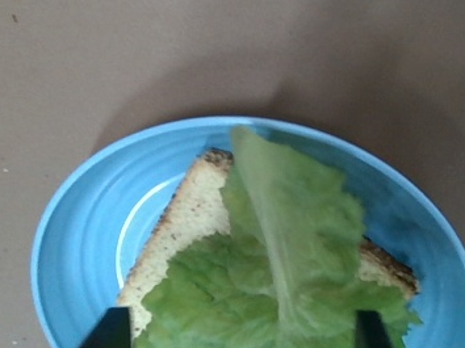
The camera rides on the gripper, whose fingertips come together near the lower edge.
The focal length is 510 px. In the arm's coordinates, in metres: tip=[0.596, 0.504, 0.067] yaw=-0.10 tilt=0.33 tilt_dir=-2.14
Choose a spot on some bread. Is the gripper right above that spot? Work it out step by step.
Bread: at (187, 216)
Where the gripper would land: (268, 255)
Gap right in the picture: about -0.038 m
Gap up in the picture: about 0.004 m
Picture right, in the arm's axes = (cos(yaw), sin(yaw)) = (cos(-0.10), sin(-0.10)) = (0.995, -0.100)
Picture up, in the arm's axes = (-sin(yaw), cos(yaw)) = (0.100, 0.995)
Move = gap right * picture right + gap up * picture up = -0.038 * (0.995, -0.100) + 0.004 * (0.100, 0.995) = (-0.037, 0.008) m
New position = tip + move = (0.596, 0.504) + (-0.037, 0.008) = (0.559, 0.512) m
Distance to move = sqrt((-0.037)^2 + 0.008^2) = 0.038 m
Lined up (within 0.02 m)? 0.038 >= 0.02, so no
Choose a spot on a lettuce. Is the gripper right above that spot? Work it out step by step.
Lettuce: at (277, 289)
Where the gripper would land: (268, 255)
Gap right in the picture: about 0.005 m
Gap up in the picture: about -0.016 m
Picture right, in the arm's axes = (cos(yaw), sin(yaw)) = (cos(-0.10), sin(-0.10)) = (0.995, -0.100)
Picture up, in the arm's axes = (-sin(yaw), cos(yaw)) = (0.100, 0.995)
Move = gap right * picture right + gap up * picture up = 0.005 * (0.995, -0.100) + (-0.016) * (0.100, 0.995) = (0.003, -0.016) m
New position = tip + move = (0.596, 0.504) + (0.003, -0.016) = (0.599, 0.488) m
Distance to move = sqrt(0.003^2 + (-0.016)^2) = 0.016 m
Lined up (within 0.02 m)? 0.016 < 0.02, so yes
